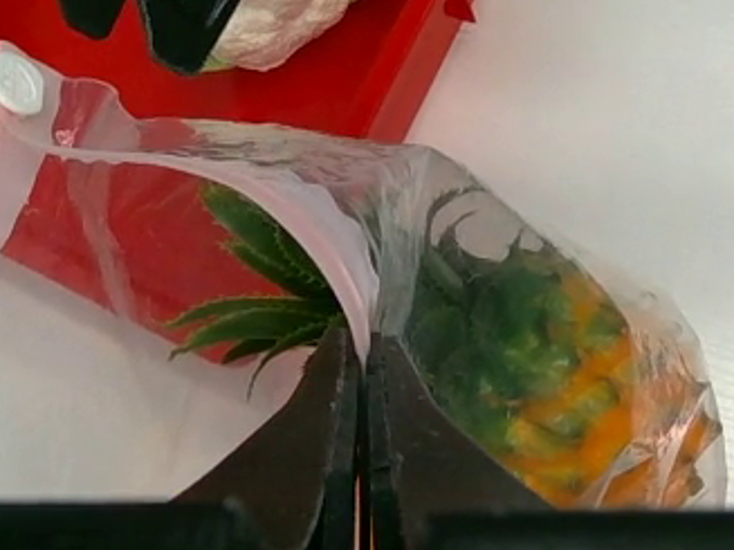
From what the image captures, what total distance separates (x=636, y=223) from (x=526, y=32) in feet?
0.43

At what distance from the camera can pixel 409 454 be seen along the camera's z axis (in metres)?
0.09

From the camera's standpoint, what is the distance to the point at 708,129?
1.437 feet

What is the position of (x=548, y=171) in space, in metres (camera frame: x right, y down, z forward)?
(0.096, -0.055, 0.459)

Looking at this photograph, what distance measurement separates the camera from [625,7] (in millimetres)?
472

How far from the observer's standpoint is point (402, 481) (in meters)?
0.09

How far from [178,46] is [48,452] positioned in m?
0.38

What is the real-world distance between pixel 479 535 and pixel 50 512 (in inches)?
0.67

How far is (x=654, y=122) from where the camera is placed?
448mm

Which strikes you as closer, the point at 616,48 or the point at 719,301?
the point at 719,301

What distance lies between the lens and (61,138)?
0.20 meters

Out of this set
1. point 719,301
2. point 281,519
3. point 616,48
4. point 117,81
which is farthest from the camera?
point 117,81

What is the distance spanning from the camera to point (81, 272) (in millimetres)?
448

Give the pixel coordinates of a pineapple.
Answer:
(548, 351)

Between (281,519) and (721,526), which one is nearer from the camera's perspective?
(721,526)

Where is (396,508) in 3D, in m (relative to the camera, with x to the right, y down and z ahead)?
(0.003, 0.021, 0.079)

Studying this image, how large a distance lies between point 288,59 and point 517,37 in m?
0.14

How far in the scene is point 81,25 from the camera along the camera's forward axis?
0.892ft
